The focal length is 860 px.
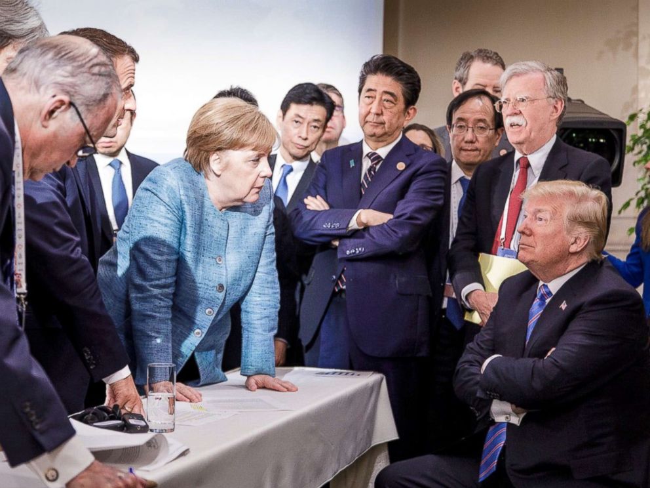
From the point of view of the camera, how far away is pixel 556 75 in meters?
3.13

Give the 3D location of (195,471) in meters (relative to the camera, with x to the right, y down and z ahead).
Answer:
(-0.24, 0.42, 1.59)

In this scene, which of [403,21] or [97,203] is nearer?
[97,203]

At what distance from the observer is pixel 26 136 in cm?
138

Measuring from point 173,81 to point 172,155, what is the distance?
0.97 ft

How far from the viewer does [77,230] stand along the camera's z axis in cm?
215

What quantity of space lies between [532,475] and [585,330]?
0.41 metres

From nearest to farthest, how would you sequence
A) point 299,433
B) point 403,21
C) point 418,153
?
1. point 299,433
2. point 418,153
3. point 403,21

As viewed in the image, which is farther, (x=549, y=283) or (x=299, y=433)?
(x=549, y=283)

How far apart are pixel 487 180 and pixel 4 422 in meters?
2.25

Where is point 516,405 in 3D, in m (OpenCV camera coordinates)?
(0.52, 0.44, 2.36)

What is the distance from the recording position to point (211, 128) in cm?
237

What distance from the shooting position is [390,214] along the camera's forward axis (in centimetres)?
314

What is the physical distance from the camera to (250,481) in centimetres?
184

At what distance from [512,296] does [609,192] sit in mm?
653

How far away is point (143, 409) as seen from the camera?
200cm

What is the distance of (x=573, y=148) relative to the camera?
122 inches

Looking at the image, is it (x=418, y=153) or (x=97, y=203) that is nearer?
(x=97, y=203)

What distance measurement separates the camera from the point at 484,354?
2.59 m

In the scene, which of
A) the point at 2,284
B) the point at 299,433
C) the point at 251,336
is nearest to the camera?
the point at 2,284

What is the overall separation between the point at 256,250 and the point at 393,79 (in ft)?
3.97

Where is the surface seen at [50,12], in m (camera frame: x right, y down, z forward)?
(-0.93, -0.79, 2.95)

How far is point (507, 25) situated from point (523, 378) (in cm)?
433
